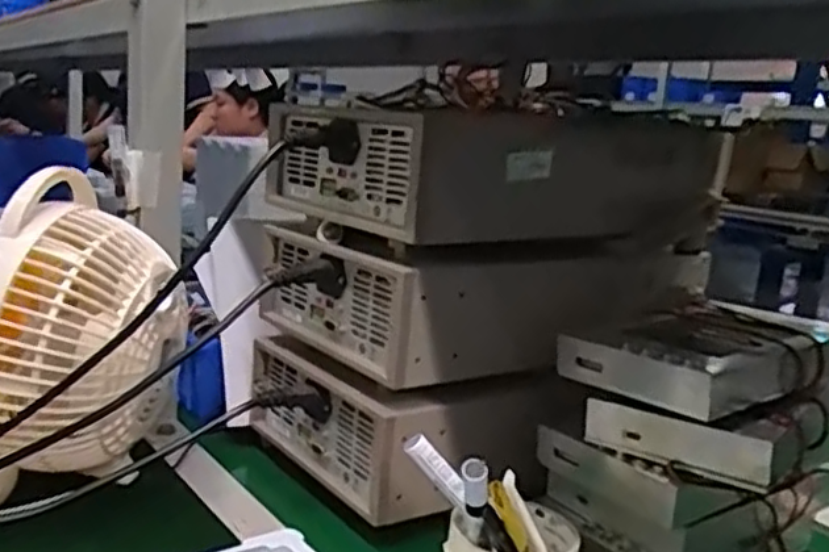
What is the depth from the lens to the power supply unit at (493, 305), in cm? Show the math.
Opposite edges: (273, 256), (671, 280)
True size parallel to the image plane ~ 35.1 cm
Apparent size = sqrt((671 - 273)**2 + (280 - 256)**2) = 399 px
Focal length ~ 830 px
Distance from the camera = focal length * true size / apparent size = 830 * 35.1 / 399 = 73.0 cm
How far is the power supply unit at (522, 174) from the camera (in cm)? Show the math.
Opposite edges: (268, 171), (711, 188)
True size parallel to the image plane ~ 37.8 cm
Apparent size = sqrt((711 - 268)**2 + (188 - 171)**2) = 443 px
Distance from the camera = focal length * true size / apparent size = 830 * 37.8 / 443 = 70.8 cm
